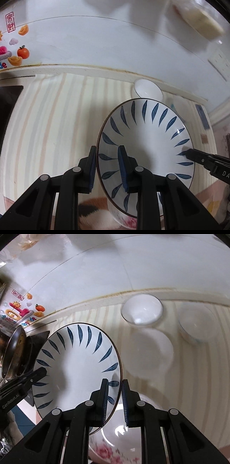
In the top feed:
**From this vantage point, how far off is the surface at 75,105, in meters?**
0.32

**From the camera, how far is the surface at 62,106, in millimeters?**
304

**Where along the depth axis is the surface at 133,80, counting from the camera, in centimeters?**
41

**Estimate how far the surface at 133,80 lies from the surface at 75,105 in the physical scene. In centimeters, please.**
24

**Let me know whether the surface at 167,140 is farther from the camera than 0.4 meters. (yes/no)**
No.

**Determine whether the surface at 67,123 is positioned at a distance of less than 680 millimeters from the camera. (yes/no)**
Yes.

